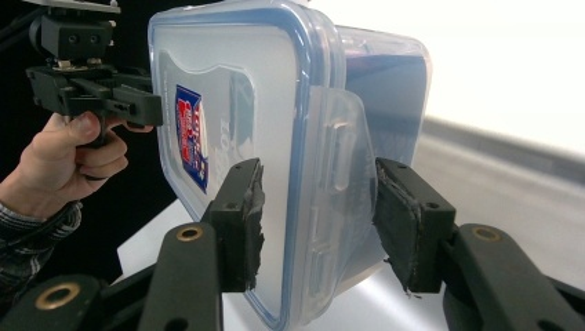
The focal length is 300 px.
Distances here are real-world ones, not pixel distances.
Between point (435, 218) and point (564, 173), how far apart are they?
311mm

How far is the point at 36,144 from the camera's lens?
255 millimetres

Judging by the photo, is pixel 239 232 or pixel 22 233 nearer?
pixel 239 232

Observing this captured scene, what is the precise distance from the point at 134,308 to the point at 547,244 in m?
0.317

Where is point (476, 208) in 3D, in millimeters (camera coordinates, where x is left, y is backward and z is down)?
(-187, -300, 43)

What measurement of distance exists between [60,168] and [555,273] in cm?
43.2

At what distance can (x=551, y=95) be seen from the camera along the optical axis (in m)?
0.346

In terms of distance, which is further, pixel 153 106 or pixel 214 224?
pixel 153 106

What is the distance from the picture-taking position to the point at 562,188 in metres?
0.278

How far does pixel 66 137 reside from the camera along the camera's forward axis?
0.252 meters

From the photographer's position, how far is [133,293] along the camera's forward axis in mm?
62

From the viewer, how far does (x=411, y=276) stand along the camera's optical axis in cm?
7.6

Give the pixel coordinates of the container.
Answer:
[276,104]

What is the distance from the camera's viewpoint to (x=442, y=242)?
7.3 centimetres

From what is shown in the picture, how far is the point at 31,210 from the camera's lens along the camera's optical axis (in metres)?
0.295

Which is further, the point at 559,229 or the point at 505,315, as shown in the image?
the point at 559,229

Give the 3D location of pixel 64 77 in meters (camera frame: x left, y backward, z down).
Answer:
(0.179, -0.235, -0.070)

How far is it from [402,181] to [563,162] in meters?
0.314
